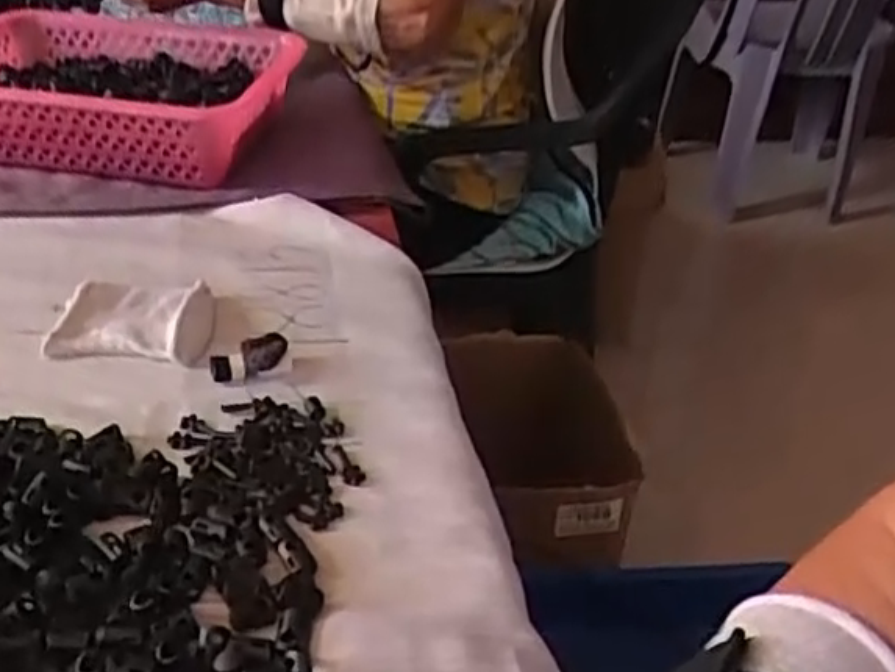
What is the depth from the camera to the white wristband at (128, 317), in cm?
58.9
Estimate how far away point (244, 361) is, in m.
0.546
